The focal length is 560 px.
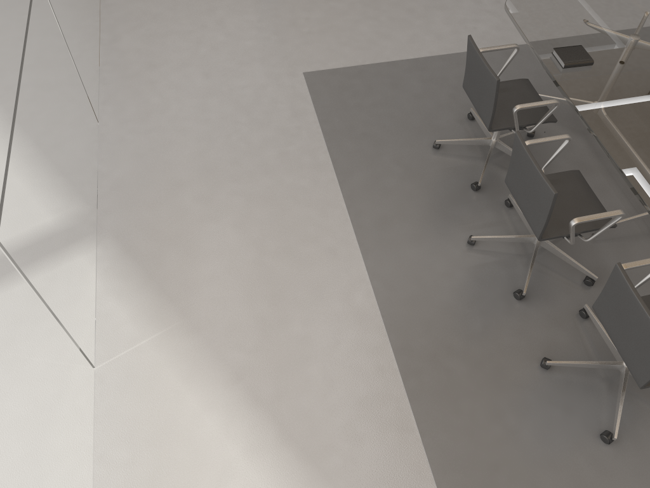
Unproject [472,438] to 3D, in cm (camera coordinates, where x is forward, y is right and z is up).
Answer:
(269, 70, -93)

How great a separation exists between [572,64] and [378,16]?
2058 millimetres

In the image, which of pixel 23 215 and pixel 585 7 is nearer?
pixel 23 215

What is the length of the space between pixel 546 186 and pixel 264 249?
1.59m

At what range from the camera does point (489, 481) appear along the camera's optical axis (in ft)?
8.43

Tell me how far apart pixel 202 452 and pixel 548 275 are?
6.93 ft

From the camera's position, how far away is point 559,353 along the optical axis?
2.95m

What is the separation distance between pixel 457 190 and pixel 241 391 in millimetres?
1849

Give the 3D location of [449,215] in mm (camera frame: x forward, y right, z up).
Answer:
(3494, 770, 175)

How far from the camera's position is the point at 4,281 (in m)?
1.98

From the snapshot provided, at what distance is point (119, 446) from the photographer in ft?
8.66

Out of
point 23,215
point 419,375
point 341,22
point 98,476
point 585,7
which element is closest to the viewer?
point 23,215

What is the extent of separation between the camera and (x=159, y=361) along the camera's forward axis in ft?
9.50

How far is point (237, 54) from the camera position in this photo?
14.5 feet

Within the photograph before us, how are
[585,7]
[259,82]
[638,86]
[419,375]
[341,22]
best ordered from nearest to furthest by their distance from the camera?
1. [419,375]
2. [638,86]
3. [585,7]
4. [259,82]
5. [341,22]

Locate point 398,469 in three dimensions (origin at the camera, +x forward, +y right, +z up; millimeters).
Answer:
(2598, 341, -1042)

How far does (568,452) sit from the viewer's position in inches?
105

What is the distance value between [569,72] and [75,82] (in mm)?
2947

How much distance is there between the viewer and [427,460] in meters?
2.63

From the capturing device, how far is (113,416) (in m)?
2.72

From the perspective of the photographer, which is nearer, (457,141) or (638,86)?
(638,86)

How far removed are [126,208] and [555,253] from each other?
8.50 feet

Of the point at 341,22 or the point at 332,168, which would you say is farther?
the point at 341,22
